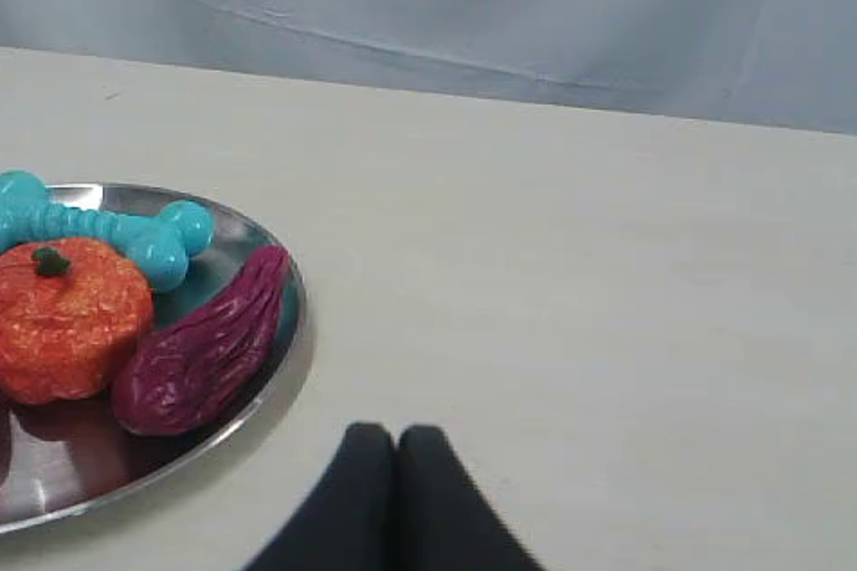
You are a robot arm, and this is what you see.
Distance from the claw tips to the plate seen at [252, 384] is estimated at 11.1 inches.
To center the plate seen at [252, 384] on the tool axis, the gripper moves 2.1 inches left and 4.5 inches down.
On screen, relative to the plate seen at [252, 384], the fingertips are lower.
